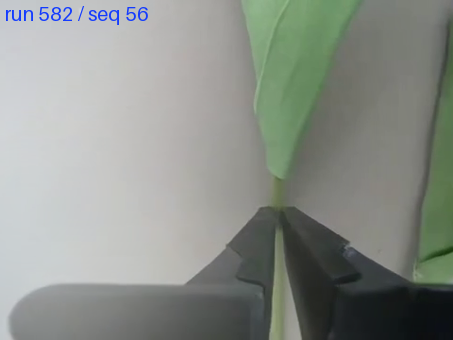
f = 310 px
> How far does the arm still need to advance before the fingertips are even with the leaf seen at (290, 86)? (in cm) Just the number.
0.5
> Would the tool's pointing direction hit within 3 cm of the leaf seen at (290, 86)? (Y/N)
N.
